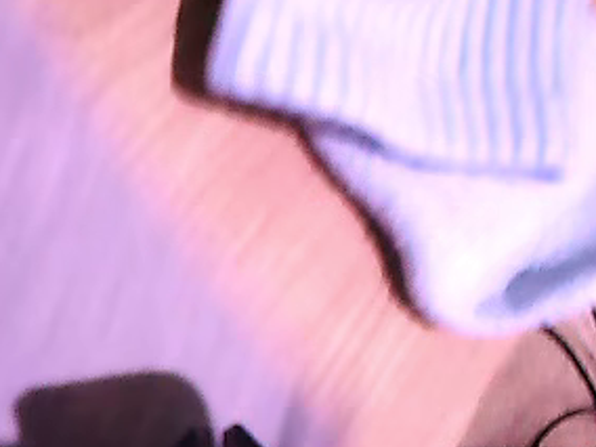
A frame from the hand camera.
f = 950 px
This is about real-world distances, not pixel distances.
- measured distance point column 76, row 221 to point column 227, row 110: 34 mm
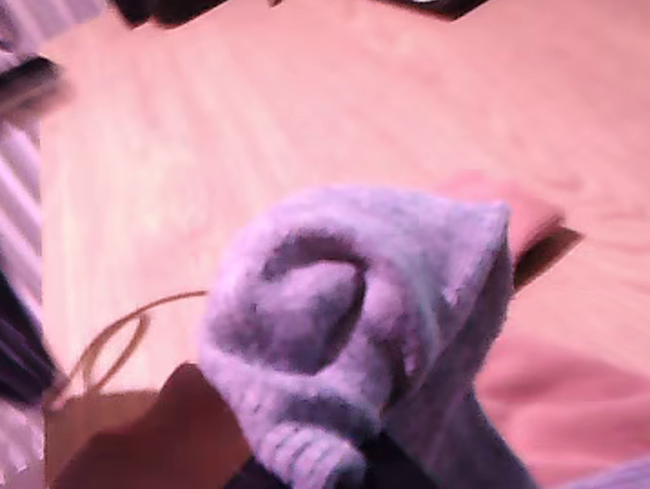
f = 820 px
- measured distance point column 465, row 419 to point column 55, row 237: 469 mm
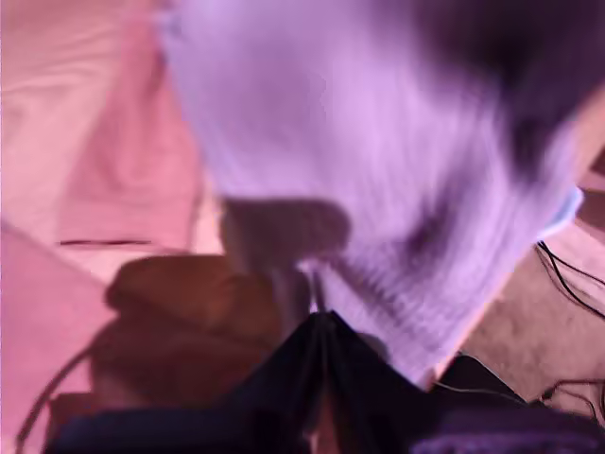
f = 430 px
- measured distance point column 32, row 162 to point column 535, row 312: 1107 mm
